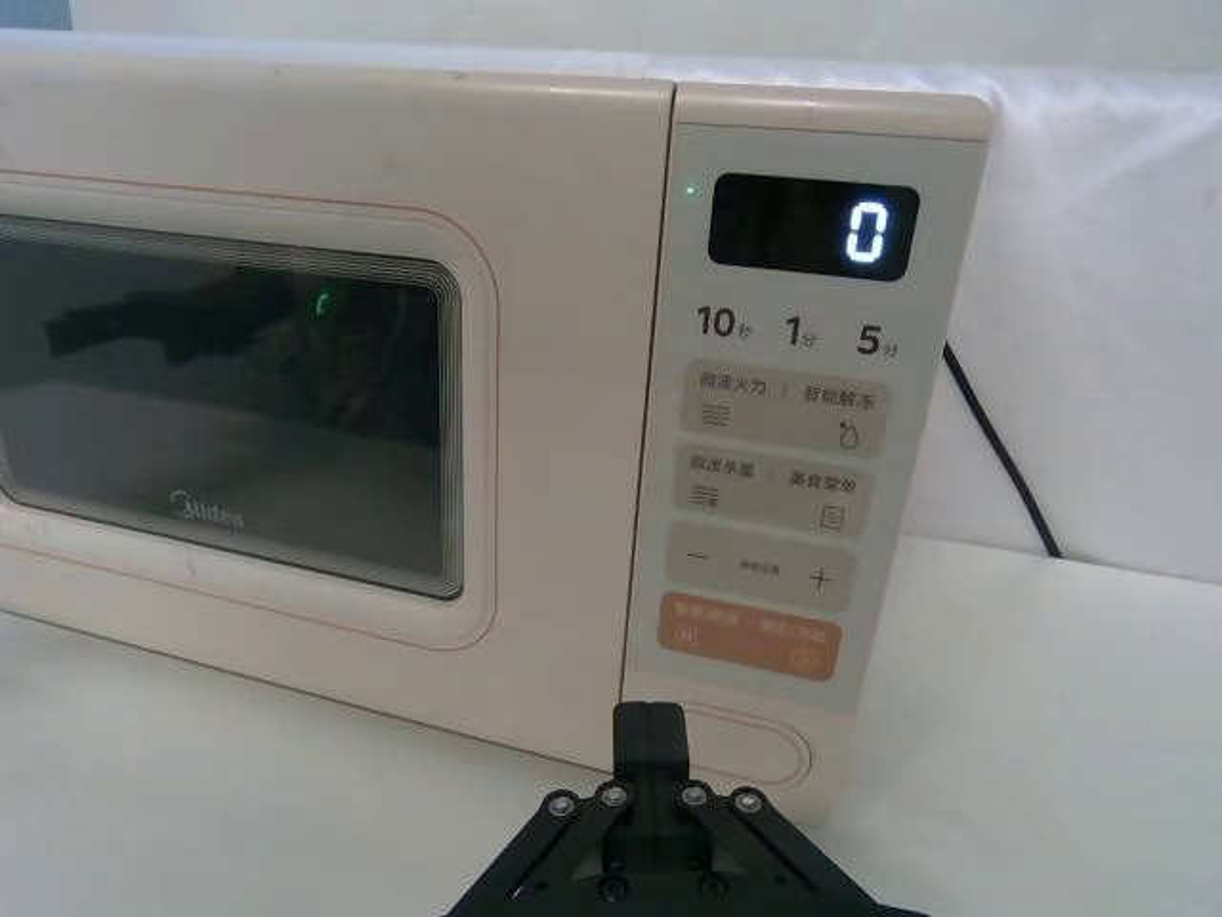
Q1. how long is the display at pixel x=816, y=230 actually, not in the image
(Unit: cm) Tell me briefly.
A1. Taking its longest dimension, the display at pixel x=816, y=230 measures about 5.3 centimetres.

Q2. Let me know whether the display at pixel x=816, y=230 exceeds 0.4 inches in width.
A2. Yes.

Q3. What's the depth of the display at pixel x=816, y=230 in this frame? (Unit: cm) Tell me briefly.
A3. The z-distance from the camera to the display at pixel x=816, y=230 is 20.0 centimetres.

